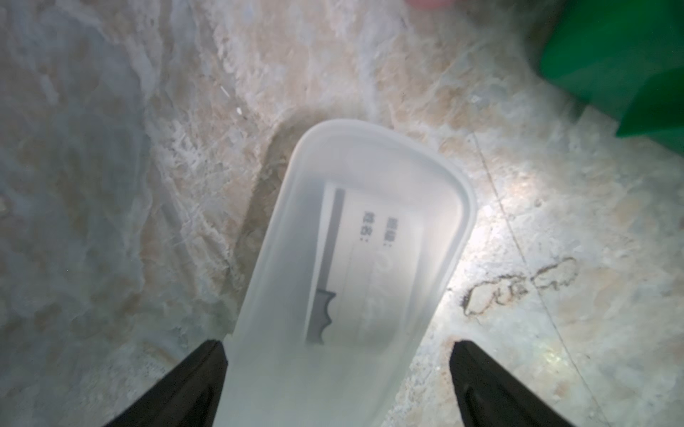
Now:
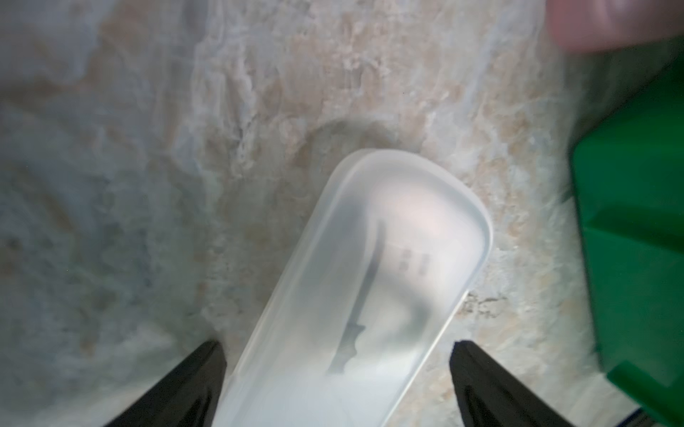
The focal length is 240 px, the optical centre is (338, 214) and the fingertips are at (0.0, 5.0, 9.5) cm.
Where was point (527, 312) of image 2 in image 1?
[623, 258]
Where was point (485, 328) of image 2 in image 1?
[563, 302]
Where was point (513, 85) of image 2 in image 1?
[415, 76]
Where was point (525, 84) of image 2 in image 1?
[428, 65]
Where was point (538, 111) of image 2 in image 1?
[462, 72]
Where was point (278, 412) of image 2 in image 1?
out of view
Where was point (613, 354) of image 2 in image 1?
out of view
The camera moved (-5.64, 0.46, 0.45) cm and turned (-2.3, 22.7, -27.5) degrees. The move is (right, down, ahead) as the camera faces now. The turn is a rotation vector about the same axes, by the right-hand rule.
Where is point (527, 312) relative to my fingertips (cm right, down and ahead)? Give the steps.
Same point in image 1: (623, 258)
Lens distortion: small
With the camera's turn undone = (623, 258) rotated by (2.3, -22.7, 27.5) degrees = (429, 312)
Parallax in x = 429 − 527 = -98 px
Pixels from centre = 429 − 338 = 91 px
Depth = (focal length × move right − pixels from centre × move ahead) / parallax = (240 × (-5.64) − 91 × 0.45) / (-98) = (-1353.6 − 40.95) / (-98) = -1394.55 / (-98) = 14.2 cm
Right of the camera ≈ 11.2 cm
Down from the camera ≈ 5.4 cm
From the fingertips = (right, down, depth) − fingertips = (11.2, 5.4, 14.2) − (0.0, 5.0, 9.5) = (11.2, 0.4, 4.7) cm
Between the fingers? no
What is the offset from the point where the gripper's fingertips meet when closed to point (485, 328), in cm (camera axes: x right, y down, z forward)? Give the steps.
Same point in image 1: (563, 302)
Lens distortion: small
With the camera's turn undone = (563, 302) rotated by (2.3, -22.7, 27.5) degrees = (382, 330)
Parallax in x = 382 − 485 = -103 px
Pixels from centre = 382 − 338 = 44 px
Depth = (focal length × move right − pixels from centre × move ahead) / parallax = (240 × (-5.64) − 44 × 0.45) / (-103) = (-1353.6 − 19.8) / (-103) = -1373.4 / (-103) = 13.3 cm
Right of the camera ≈ 8.1 cm
Down from the camera ≈ 6.0 cm
From the fingertips = (right, down, depth) − fingertips = (8.1, 6.0, 13.3) − (0.0, 5.0, 9.5) = (8.1, 1.0, 3.8) cm
Between the fingers? no
